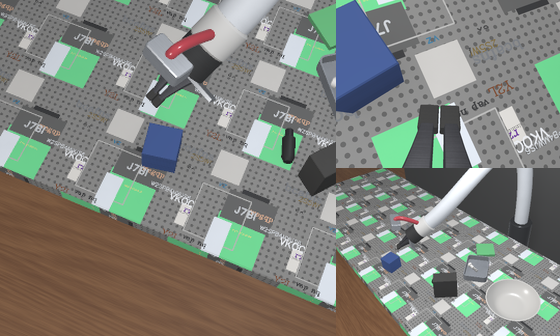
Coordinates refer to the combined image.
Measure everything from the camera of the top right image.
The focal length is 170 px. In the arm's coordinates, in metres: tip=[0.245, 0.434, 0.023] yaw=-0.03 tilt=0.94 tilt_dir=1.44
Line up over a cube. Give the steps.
Cube: at (352, 61)
Where the gripper would land if it went straight down: (433, 112)
Offset right in the picture ≈ -0.050 m
Offset up in the picture ≈ 0.023 m
Picture right, in the arm's axes = (cos(yaw), sin(yaw)) = (cos(-0.03), sin(-0.03)) = (1.000, -0.030)
Picture up, in the arm's axes = (-sin(yaw), cos(yaw)) = (0.030, 1.000)
Move = offset right × picture right + offset up × picture up = -0.050 × (1.000, -0.030) + 0.023 × (0.030, 1.000) = (-0.049, 0.025) m
Target = tip + move = (0.245, 0.434) + (-0.049, 0.025) = (0.196, 0.459) m
Distance to move = √((-0.049)² + 0.025²) = 0.055 m
Lined up before moving (within 0.02 m)? 0.055 ≥ 0.02, so no
